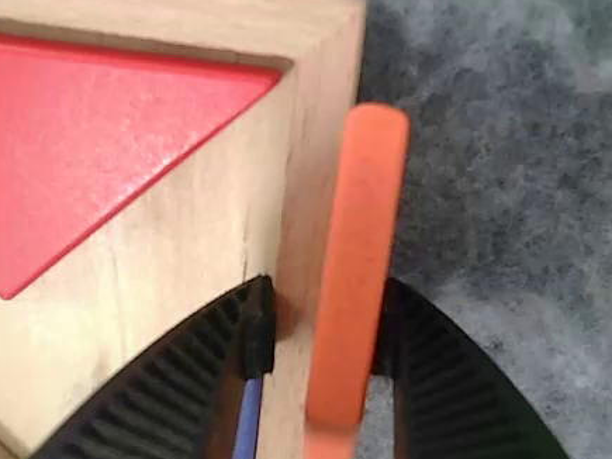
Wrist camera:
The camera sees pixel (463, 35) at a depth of 10.9 cm.
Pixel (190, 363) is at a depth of 10.0 cm.
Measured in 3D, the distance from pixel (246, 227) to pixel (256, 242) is 0.4 cm.
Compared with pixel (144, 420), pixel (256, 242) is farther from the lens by 3.5 cm.
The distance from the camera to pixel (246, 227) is 12.5 cm.
